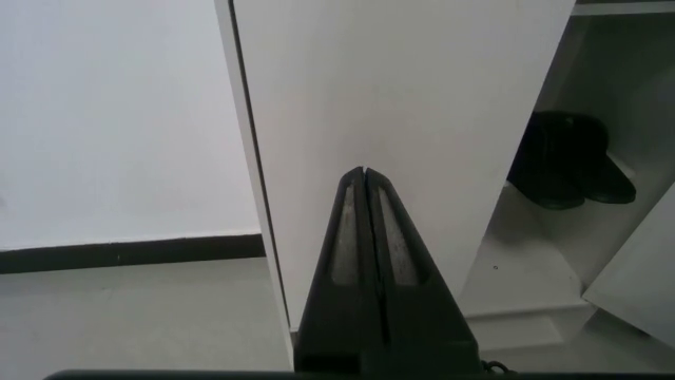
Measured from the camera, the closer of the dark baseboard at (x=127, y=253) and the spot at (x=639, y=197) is the spot at (x=639, y=197).
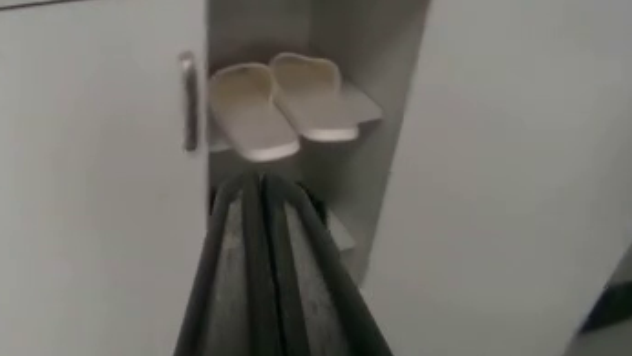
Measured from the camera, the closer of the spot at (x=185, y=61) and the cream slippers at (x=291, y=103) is the spot at (x=185, y=61).
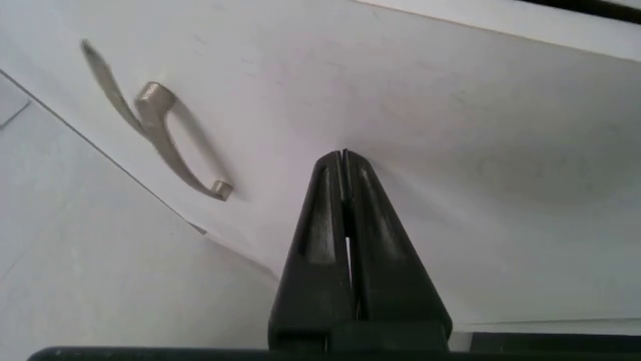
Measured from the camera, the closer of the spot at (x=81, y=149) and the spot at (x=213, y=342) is the spot at (x=213, y=342).
